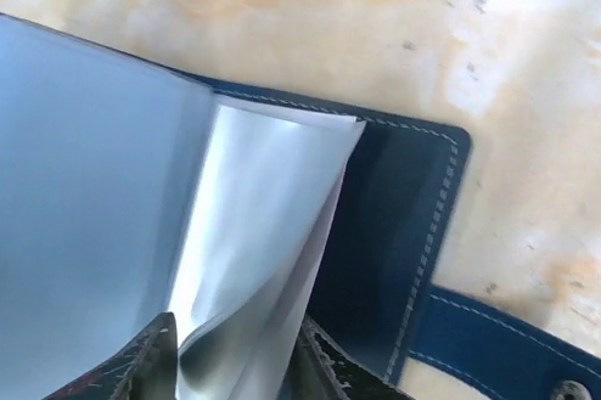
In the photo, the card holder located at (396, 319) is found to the right of the gripper.
